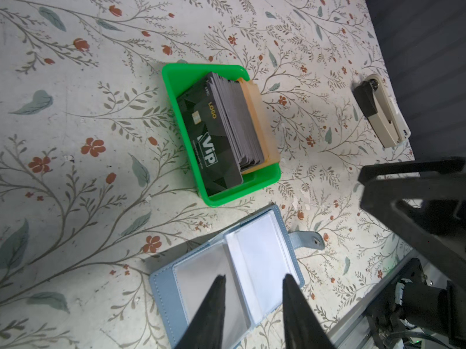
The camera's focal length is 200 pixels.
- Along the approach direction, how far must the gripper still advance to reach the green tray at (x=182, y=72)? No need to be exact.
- About 0.15m.
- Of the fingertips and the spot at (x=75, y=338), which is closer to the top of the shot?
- The fingertips are nearer the top of the shot than the spot at (x=75, y=338).
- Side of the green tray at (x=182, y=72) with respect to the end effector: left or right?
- Easy: left.
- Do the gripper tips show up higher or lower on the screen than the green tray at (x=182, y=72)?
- In the photo, the gripper tips appear lower than the green tray at (x=182, y=72).
